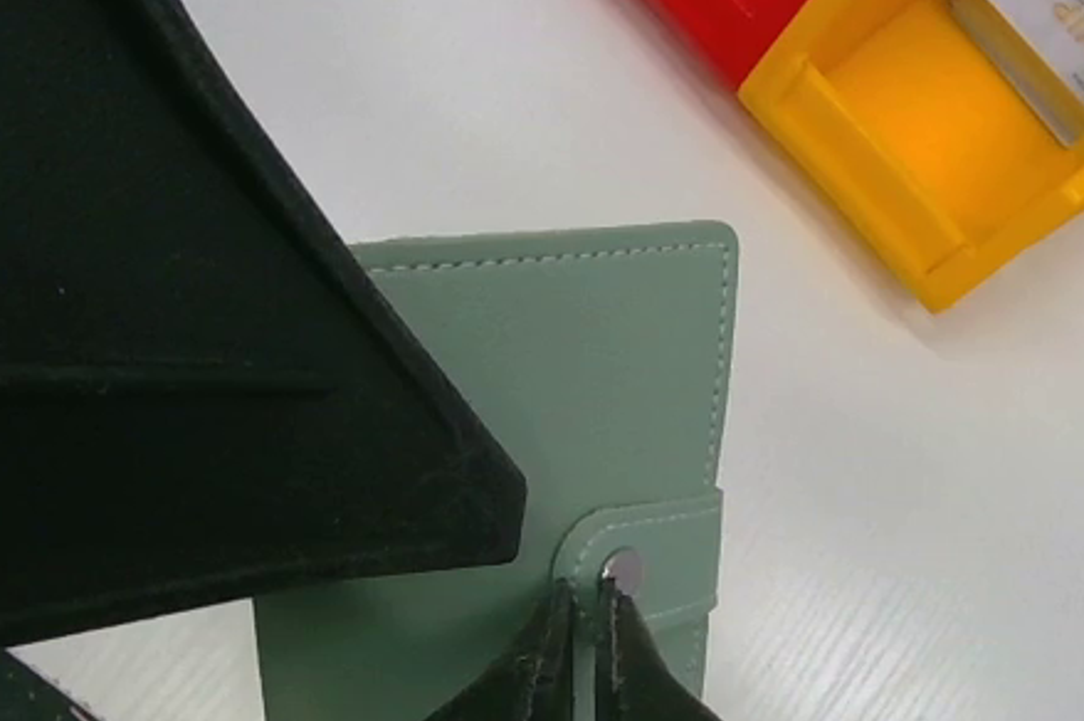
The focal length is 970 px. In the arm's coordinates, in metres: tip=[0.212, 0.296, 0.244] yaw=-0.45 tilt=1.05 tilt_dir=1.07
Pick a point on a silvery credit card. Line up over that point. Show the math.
Silvery credit card: pixel (1065, 18)
Going straight down, the gripper lands at: (557, 647)
Gap right in the image ≈ 0.211 m
Gap up in the image ≈ 0.257 m
Image right, in the arm's axes = (cos(yaw), sin(yaw)) = (cos(-0.45), sin(-0.45)) = (0.900, -0.435)
Image up, in the arm's axes = (-sin(yaw), cos(yaw)) = (0.435, 0.900)
Move = gap right × image right + gap up × image up = 0.211 × (0.900, -0.435) + 0.257 × (0.435, 0.900) = (0.302, 0.140) m
Target = tip + move = (0.212, 0.296) + (0.302, 0.140) = (0.514, 0.436) m
Distance to move = √(0.302² + 0.140²) = 0.333 m
Lined up to begin with (within 0.02 m)? 0.333 ≥ 0.02, so no
